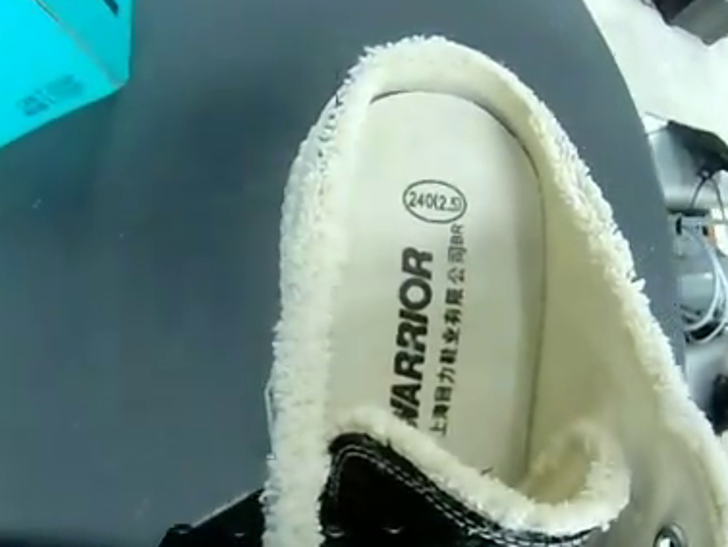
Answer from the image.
**Give the depth of point (66, 518) relative to the camera.
(a) 18.2 cm
(b) 72.4 cm
(c) 144.5 cm
(d) 36.3 cm**
(a)

**What depth does the camera see point (85, 478) at?
(a) 8.9 cm
(b) 40.0 cm
(c) 18.9 cm**
(c)

**Work out how far point (261, 80) is from the camera's viewpoint.
(a) 47.1 cm
(b) 11.5 cm
(c) 23.2 cm**
(c)

